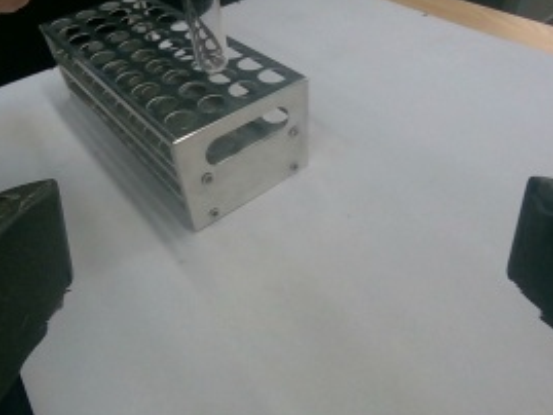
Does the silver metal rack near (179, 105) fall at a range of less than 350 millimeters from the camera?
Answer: yes
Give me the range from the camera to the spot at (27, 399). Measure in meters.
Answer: around 0.223 meters
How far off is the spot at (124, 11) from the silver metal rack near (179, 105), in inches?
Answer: around 7.3 inches
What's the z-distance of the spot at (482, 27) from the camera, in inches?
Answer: around 20.1 inches
